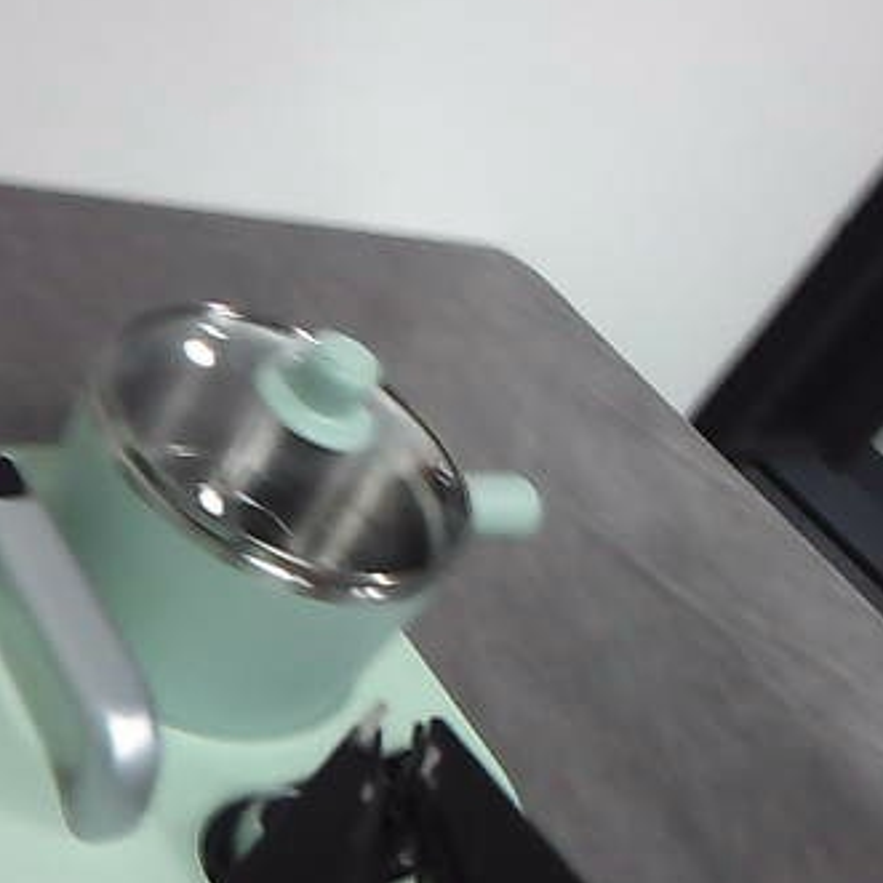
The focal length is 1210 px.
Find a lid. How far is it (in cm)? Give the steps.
Pixel: (257, 428)
Edge pixels: (135, 321), (436, 569)
Size in pixels = sqrt((436 - 135)^2 + (569 - 321)^2) = 390 px
Physical size ≈ 15.1 cm
Distance from the camera = focal length * physical size / size in pixels = 1210 * 15.1 / 390 = 46.8 cm
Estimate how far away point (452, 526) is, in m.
0.475
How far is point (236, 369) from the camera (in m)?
0.501
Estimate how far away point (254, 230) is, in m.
0.950
